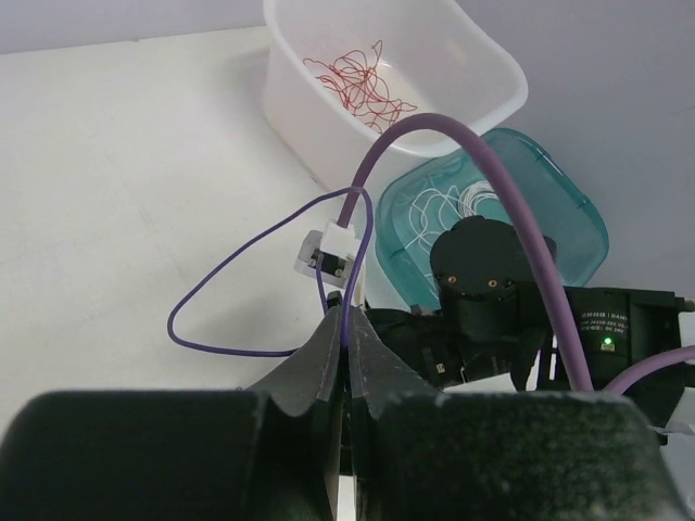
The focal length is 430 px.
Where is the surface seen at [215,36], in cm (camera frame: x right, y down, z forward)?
(-20.1, -34.5, 63.1)

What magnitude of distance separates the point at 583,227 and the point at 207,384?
1.911 feet

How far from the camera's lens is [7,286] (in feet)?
1.278

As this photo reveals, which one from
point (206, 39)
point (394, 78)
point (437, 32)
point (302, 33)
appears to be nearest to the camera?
point (302, 33)

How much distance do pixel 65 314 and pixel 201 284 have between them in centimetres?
12.6

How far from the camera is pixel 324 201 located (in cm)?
56.7

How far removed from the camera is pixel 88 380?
1.246 ft

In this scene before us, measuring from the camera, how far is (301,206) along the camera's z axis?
1.808ft

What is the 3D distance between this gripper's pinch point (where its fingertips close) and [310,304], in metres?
0.349

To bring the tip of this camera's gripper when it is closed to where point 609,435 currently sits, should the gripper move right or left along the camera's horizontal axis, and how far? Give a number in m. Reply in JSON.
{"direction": "right", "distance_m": 0.021}

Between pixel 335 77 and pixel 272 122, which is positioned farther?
pixel 335 77

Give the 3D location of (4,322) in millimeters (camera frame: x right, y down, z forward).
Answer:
(-309, 50, 376)

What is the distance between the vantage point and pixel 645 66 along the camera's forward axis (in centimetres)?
55.3

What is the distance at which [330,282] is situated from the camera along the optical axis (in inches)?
11.34

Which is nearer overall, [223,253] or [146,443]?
[146,443]

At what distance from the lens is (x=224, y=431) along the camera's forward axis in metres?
0.032

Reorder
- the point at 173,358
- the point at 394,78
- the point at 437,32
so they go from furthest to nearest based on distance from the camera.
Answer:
1. the point at 394,78
2. the point at 437,32
3. the point at 173,358

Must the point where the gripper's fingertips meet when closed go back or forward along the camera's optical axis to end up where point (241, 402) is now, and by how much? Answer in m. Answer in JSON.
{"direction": "back", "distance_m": 0.116}

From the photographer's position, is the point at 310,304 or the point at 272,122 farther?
the point at 272,122

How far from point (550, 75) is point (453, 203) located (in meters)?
0.245

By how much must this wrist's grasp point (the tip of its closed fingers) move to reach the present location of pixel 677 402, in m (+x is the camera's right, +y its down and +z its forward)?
(0.184, 0.058, 0.086)

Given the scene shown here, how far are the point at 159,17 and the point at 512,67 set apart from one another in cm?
50.2

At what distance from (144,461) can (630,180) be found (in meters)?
0.737

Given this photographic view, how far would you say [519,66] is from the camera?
2.057 ft

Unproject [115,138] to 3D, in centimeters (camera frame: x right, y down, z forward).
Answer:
(-27.6, -15.2, 49.7)

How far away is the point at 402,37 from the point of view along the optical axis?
0.700 meters
